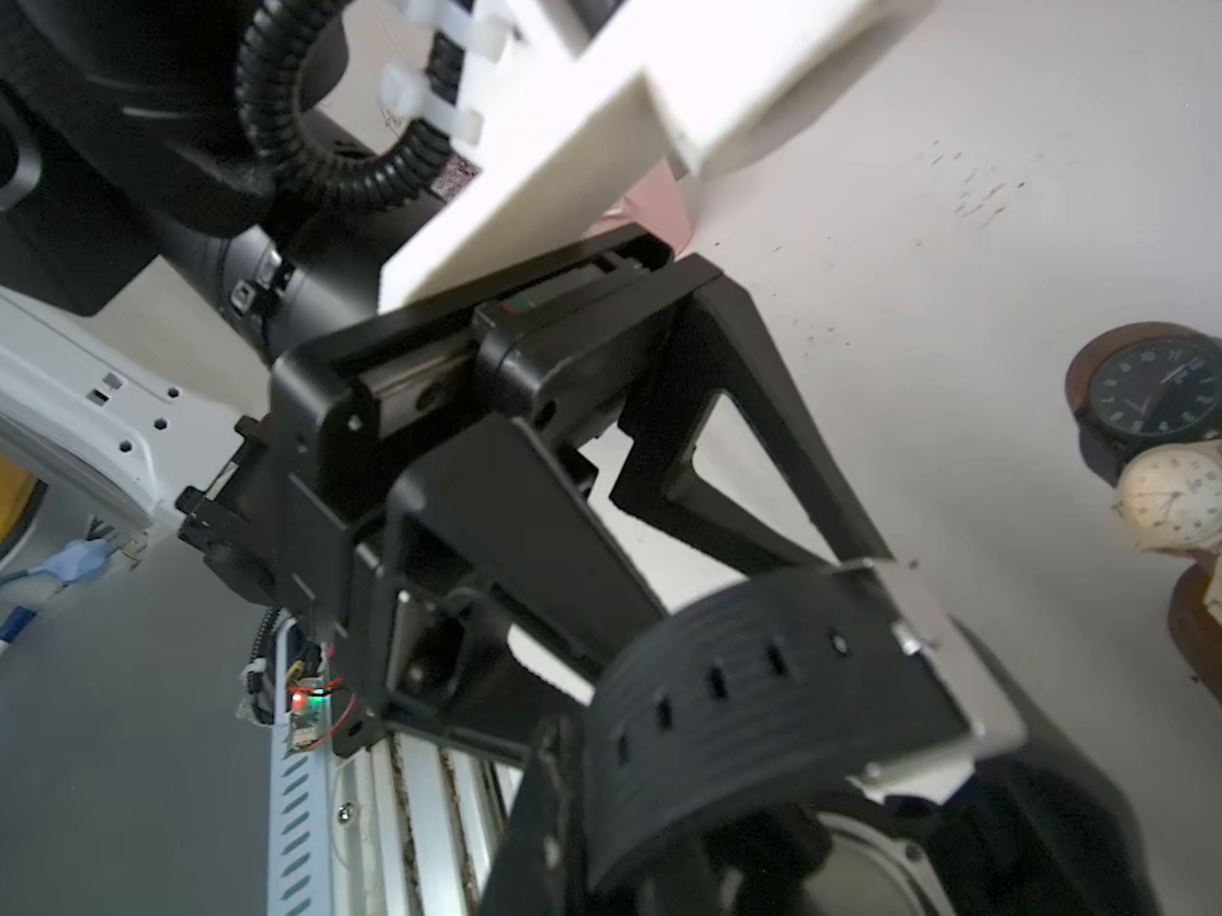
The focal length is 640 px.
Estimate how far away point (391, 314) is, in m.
0.112
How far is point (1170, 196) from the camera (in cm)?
39.2
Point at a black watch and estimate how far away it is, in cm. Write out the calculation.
Pixel: (1167, 387)
Edge pixels: (1135, 342), (1186, 442)
Apparent span = √((1186 - 1135)² + (442 - 342)²) = 112 px
Real span ≈ 3.9 cm
Distance = focal length × real span / apparent span = 640 × 3.9 / 112 = 22.3 cm
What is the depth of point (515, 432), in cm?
10.4
